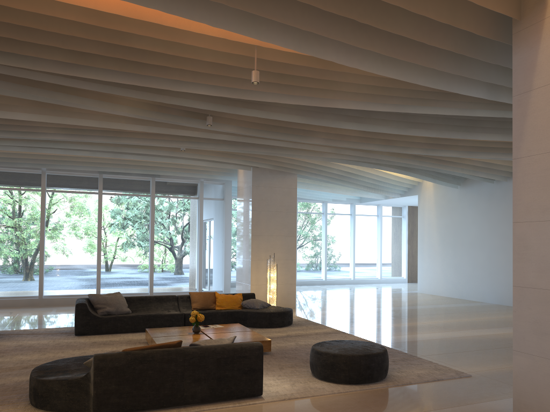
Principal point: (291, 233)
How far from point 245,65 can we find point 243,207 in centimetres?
711

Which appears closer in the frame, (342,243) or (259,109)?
(259,109)

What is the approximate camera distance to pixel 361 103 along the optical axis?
6526 millimetres

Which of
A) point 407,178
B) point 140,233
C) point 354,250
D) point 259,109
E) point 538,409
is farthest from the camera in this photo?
point 354,250

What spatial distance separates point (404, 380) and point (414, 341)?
2.55 meters

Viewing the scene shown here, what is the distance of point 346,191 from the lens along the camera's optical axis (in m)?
17.2

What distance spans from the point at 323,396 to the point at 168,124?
521 cm

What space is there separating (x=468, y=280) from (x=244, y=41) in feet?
38.5

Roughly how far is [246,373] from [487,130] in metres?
5.96

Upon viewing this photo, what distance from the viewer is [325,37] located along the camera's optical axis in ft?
15.7

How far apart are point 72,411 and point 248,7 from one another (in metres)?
3.99

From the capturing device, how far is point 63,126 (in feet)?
27.6

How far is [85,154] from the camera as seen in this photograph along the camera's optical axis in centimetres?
1017

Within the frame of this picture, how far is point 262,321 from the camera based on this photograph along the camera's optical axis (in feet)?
30.2

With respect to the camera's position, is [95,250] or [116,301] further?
[95,250]

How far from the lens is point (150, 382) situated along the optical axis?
4545 millimetres

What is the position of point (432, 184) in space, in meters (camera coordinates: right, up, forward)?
(4.86, 1.68, 16.40)

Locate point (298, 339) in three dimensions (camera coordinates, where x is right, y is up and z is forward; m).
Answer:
(0.13, -1.82, 8.15)

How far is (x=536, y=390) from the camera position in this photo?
173 inches

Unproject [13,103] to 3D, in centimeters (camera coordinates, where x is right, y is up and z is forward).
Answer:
(-411, 192, 704)

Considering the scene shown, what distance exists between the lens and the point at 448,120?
7897 mm

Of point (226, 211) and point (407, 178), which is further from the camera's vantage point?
point (407, 178)

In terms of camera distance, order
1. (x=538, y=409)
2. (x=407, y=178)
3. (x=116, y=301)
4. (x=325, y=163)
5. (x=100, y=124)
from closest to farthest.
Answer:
(x=538, y=409), (x=100, y=124), (x=116, y=301), (x=325, y=163), (x=407, y=178)
